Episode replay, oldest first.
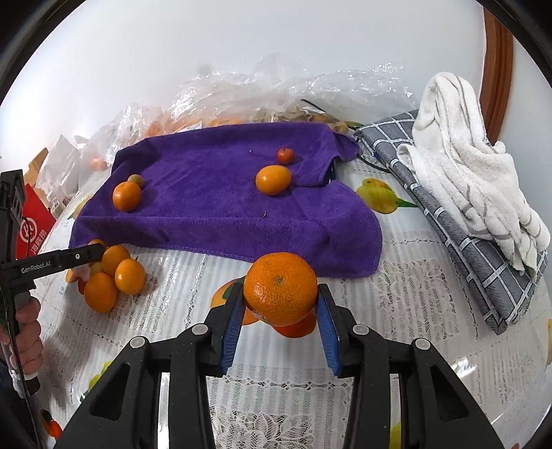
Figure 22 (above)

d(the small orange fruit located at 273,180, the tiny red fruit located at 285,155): 64mm
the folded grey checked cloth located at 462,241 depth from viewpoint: 143mm
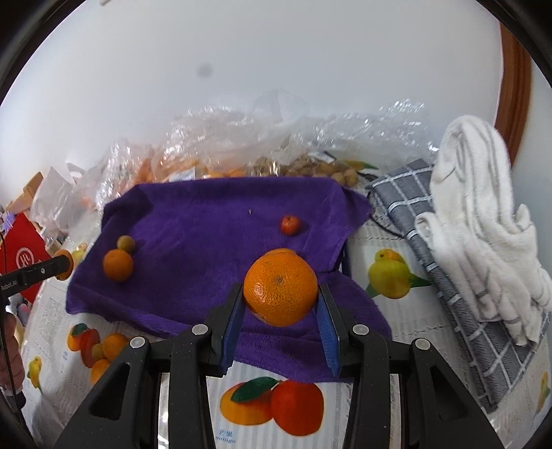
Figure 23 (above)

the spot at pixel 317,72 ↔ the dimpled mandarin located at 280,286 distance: 332mm
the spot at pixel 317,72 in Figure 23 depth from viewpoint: 263mm
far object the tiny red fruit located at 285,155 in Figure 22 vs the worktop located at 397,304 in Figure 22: the tiny red fruit
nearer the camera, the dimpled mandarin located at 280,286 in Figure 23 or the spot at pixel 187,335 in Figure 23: the spot at pixel 187,335 in Figure 23
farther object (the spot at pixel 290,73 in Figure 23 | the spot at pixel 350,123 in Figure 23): the spot at pixel 290,73 in Figure 23
